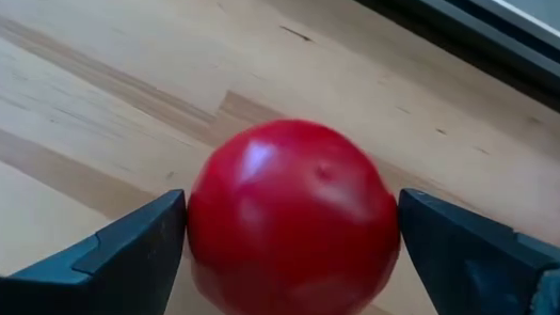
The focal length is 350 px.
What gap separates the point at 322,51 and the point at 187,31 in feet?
0.206

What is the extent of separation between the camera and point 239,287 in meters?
0.094

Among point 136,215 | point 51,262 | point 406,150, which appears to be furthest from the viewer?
point 406,150

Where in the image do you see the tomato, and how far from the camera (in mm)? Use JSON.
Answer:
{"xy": [290, 223], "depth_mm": 91}

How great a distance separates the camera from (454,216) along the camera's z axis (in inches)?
3.41

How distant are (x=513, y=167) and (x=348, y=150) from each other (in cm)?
11.3

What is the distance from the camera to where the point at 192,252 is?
0.103 meters

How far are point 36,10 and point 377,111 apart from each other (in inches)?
6.19

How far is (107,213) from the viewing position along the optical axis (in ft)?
0.446

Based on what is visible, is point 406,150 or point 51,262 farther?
point 406,150

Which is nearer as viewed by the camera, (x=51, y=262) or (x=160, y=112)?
(x=51, y=262)

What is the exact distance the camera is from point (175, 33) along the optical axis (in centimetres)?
15.1

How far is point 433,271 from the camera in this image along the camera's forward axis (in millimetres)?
90

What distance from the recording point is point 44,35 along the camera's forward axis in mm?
141

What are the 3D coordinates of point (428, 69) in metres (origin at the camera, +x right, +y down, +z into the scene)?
(0.072, -0.043, 0.170)

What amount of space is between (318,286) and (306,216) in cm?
1.9

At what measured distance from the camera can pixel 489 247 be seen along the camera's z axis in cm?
7.2

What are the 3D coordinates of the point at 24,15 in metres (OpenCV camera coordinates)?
(-0.110, -0.061, 0.141)
